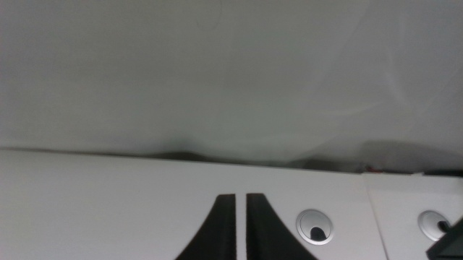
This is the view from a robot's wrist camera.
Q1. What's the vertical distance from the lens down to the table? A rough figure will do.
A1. Around 45 centimetres.

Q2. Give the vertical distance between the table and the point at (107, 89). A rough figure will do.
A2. Around 14 centimetres.

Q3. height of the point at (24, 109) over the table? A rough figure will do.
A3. Around 9 centimetres.

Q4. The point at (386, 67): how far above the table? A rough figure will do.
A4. Around 20 centimetres.

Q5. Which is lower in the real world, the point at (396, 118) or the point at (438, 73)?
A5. The point at (396, 118).

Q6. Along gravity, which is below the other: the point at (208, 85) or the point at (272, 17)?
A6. The point at (208, 85).

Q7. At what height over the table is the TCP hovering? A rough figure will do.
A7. Around 34 centimetres.

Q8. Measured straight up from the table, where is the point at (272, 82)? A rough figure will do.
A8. Around 16 centimetres.

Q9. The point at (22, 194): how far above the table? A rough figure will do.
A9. Around 0 centimetres.

